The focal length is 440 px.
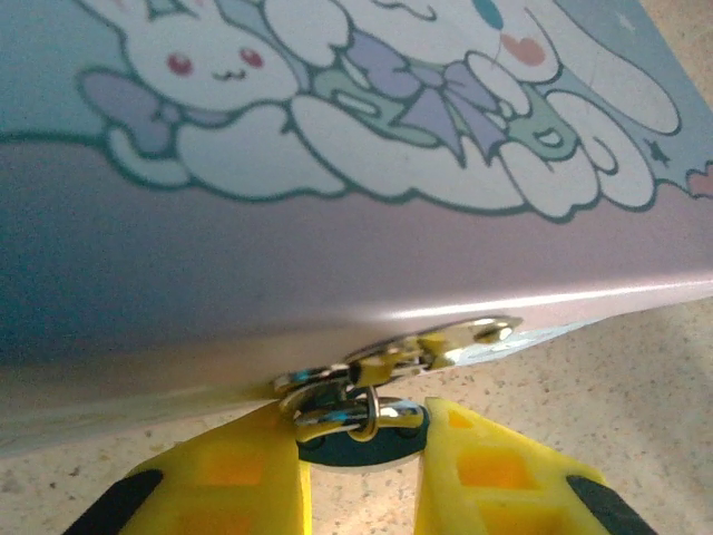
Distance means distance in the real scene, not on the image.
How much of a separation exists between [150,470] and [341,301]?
46 millimetres

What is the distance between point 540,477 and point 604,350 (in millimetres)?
176

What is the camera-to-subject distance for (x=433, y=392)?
0.520 feet

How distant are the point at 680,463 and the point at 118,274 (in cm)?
28.7

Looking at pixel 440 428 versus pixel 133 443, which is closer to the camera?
pixel 440 428

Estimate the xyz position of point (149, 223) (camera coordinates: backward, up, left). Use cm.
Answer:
(-3.5, 0.4, 1.7)

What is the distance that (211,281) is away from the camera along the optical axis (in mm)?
35

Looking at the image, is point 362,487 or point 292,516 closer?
point 292,516

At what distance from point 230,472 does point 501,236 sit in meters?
0.052

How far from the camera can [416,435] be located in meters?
0.079

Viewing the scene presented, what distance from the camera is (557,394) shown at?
0.190 m

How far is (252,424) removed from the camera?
0.078 meters

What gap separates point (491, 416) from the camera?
0.170 m

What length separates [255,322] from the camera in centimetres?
3.6

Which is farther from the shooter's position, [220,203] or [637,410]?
[637,410]

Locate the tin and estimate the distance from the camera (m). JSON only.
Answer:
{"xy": [334, 223], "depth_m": 0.041}

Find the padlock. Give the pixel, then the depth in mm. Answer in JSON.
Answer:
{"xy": [354, 419], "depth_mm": 69}

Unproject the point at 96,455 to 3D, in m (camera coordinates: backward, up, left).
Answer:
(-0.107, -0.047, 0.065)

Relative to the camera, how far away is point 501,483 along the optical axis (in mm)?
68
